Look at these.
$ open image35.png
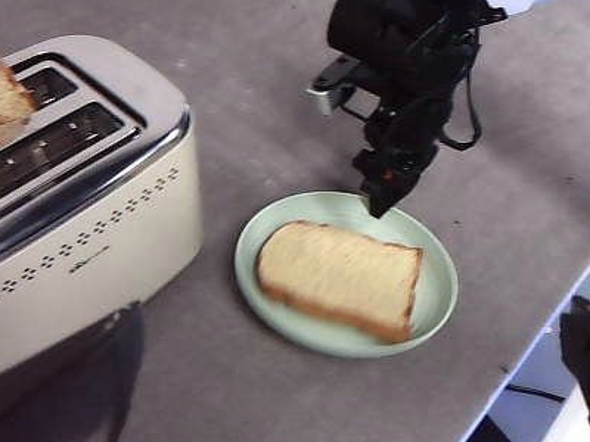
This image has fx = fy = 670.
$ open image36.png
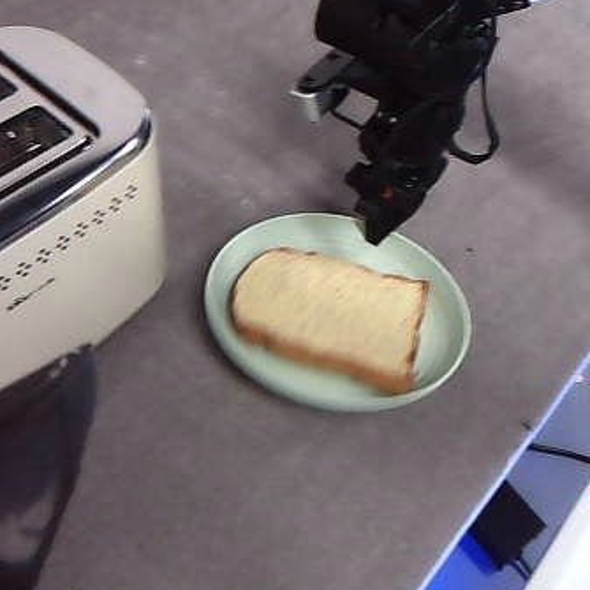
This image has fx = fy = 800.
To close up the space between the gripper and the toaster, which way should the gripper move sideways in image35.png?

left

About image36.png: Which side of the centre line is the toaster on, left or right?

left

